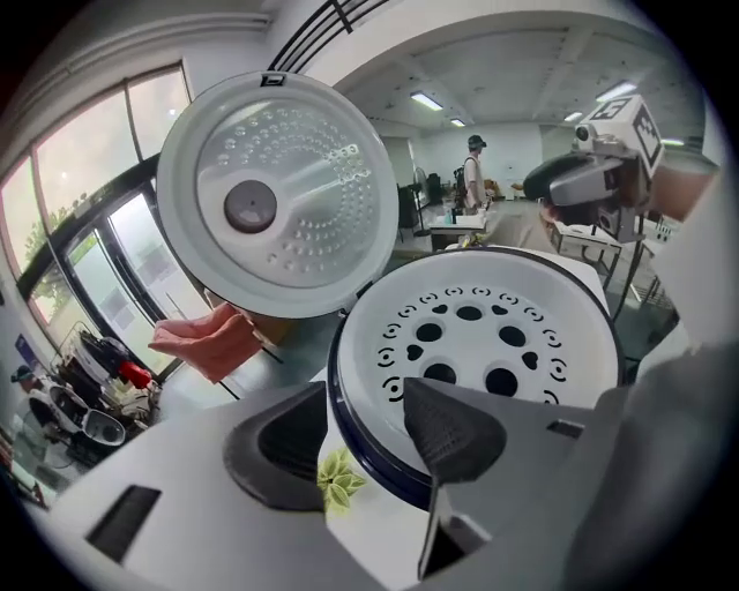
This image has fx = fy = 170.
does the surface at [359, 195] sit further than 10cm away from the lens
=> Yes.
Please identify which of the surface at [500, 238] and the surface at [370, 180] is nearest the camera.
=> The surface at [370, 180].
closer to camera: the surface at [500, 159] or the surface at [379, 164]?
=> The surface at [379, 164].
